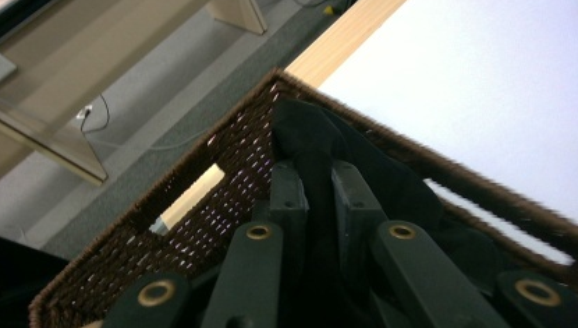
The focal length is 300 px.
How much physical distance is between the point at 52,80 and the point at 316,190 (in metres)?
1.48

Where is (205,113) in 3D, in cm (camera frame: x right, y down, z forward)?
(-42.5, -25.5, 153.1)

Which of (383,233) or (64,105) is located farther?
(64,105)

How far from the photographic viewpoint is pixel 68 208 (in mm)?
1490

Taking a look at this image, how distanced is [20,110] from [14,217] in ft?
2.62

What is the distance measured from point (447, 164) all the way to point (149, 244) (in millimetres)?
235

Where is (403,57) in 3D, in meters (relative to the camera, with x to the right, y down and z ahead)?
(0.144, -0.134, 0.382)

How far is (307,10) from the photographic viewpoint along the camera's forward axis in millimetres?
1710

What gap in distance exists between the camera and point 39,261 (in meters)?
0.96

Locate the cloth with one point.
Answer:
(319, 138)

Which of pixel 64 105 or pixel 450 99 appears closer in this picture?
pixel 450 99

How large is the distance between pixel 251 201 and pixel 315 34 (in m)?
1.46

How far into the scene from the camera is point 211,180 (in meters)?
0.38

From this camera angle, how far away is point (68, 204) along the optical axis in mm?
1508

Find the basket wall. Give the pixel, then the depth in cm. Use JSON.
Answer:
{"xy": [222, 198], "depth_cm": 28.9}

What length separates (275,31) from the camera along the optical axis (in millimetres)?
1710

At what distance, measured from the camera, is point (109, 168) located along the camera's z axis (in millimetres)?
1552

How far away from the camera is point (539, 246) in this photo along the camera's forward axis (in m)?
0.23

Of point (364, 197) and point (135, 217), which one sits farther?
point (135, 217)
